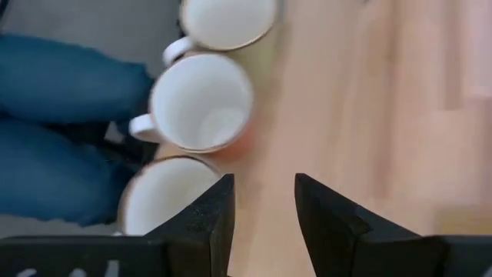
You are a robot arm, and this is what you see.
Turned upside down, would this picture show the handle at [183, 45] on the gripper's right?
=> yes
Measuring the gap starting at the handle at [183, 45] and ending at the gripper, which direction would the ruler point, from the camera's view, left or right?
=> right
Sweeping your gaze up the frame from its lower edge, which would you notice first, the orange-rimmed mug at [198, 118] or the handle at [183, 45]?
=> the orange-rimmed mug
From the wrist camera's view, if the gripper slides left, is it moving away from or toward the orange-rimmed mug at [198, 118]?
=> toward
